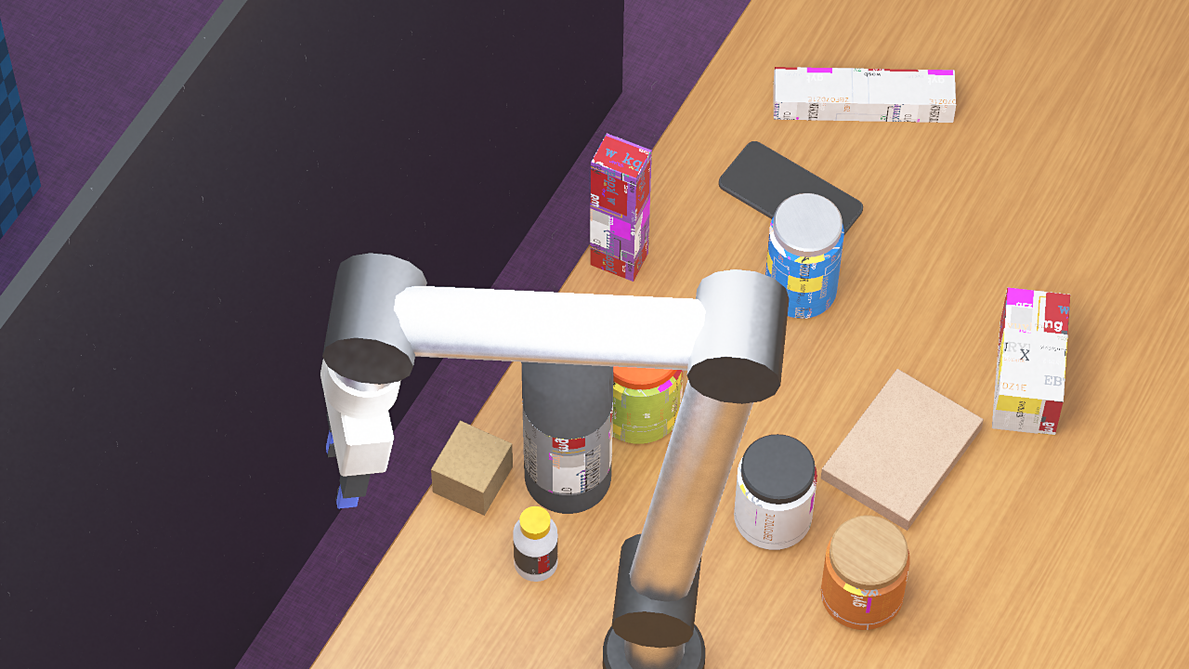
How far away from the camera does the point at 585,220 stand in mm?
4643

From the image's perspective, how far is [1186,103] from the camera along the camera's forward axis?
3.74 meters

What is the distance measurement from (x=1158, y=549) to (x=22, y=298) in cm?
114.6

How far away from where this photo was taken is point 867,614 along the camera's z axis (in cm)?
338.2

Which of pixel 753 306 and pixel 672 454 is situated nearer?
pixel 753 306

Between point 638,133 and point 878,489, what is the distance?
1333 mm

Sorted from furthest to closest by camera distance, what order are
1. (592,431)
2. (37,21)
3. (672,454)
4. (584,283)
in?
1. (37,21)
2. (584,283)
3. (592,431)
4. (672,454)

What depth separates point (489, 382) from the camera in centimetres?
451.6

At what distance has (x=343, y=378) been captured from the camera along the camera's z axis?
294.8 cm

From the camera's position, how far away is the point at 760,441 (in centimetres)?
339.9

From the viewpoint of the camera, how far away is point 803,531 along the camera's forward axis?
345.1 cm

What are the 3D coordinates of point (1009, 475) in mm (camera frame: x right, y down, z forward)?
(418, 142, 3507)

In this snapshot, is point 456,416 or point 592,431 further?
point 456,416

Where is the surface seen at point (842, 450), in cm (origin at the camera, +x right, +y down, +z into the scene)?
(24.9, 11.6, 349.5)

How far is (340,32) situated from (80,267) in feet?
1.61

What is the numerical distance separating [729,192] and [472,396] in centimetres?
91.6

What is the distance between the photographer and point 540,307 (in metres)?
2.85
